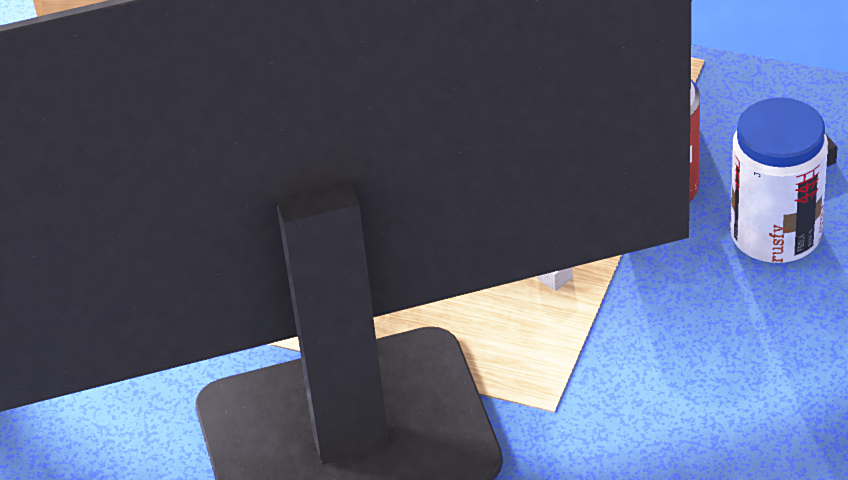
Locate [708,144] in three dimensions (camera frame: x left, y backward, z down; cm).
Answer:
(-25.0, -215.4, -8.4)

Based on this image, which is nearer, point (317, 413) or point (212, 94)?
point (212, 94)

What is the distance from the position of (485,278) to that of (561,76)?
197mm

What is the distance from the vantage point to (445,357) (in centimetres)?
198.6

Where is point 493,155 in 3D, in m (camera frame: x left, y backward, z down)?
(-0.050, -1.773, -0.061)

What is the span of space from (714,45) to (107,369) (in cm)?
179.6

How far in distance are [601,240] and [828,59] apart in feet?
5.34

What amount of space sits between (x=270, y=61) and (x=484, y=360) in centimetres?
43.2

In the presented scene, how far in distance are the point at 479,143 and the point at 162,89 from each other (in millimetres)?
246

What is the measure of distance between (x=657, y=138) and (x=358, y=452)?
0.35 meters

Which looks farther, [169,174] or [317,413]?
[317,413]

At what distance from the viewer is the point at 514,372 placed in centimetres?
198.3

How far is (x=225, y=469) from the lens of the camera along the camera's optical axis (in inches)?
75.64

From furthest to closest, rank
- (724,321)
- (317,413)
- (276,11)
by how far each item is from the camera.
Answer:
(724,321)
(317,413)
(276,11)

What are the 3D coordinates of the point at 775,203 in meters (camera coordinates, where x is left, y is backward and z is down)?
(-0.285, -1.993, -0.030)

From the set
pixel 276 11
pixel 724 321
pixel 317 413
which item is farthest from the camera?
pixel 724 321

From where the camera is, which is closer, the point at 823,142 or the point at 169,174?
the point at 169,174

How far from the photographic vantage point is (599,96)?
1761 millimetres

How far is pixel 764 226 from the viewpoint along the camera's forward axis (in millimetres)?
2015

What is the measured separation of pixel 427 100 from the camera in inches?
67.62

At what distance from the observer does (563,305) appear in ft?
6.66

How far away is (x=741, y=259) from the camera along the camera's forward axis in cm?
205.6

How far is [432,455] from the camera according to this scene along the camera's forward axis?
6.288 ft
